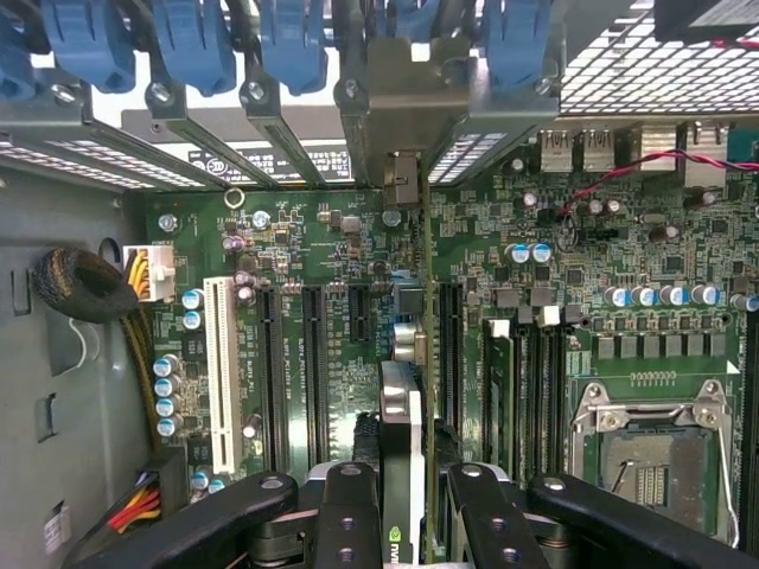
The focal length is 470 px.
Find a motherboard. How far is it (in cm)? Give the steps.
Position in the image: (588, 343)
Opposite edges: (156, 306), (743, 356)
Apparent size = √((743 - 156)² + (356 - 306)²) = 589 px
True size ≈ 27.2 cm
Depth = focal length · true size / apparent size = 470 · 27.2 / 589 = 21.7 cm
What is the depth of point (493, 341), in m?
0.21
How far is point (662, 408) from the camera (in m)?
0.21
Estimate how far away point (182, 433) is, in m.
0.21
